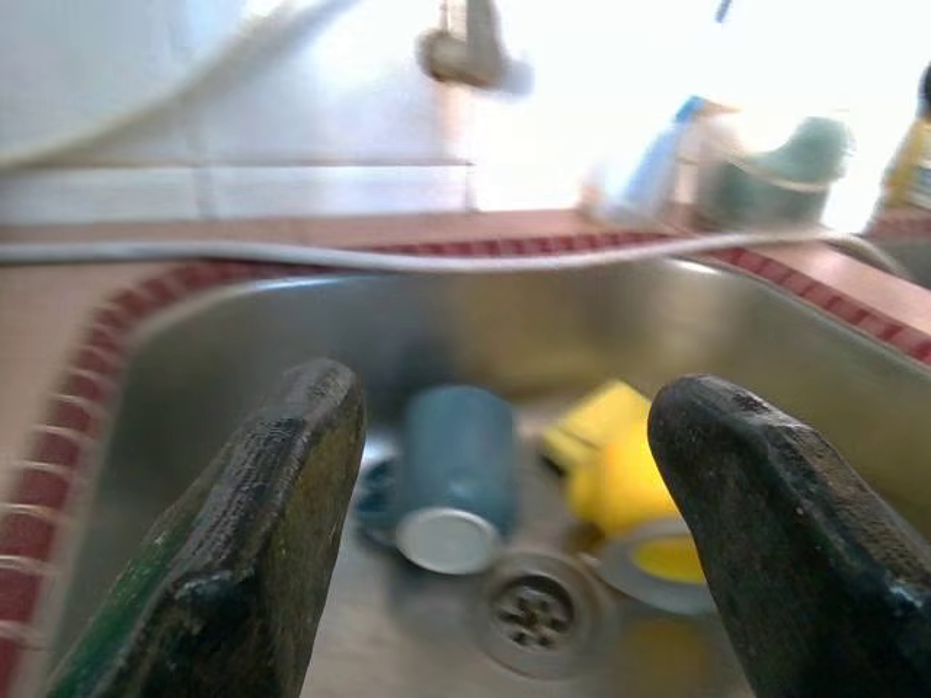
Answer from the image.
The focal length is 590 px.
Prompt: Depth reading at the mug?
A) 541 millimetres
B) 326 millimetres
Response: B

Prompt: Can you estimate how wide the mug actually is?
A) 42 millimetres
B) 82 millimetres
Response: B

